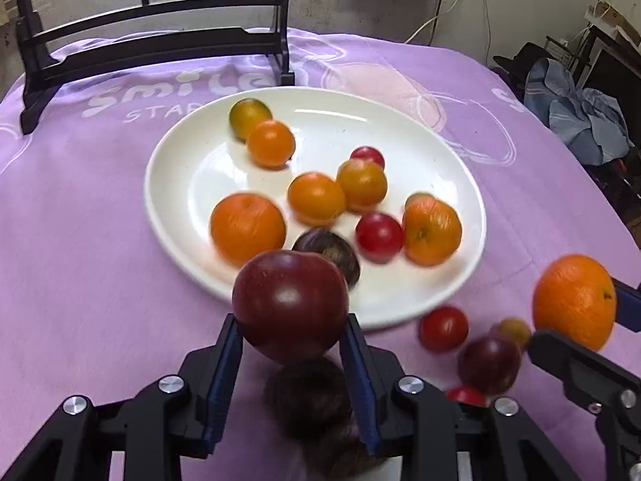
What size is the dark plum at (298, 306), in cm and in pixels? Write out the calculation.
True size ≈ 3.9 cm
Opposite edges: (232, 306), (347, 306)
Size in the image = 347 - 232 = 115 px
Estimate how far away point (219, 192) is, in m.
0.24
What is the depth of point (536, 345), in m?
0.09
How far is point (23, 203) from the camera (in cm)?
22.0
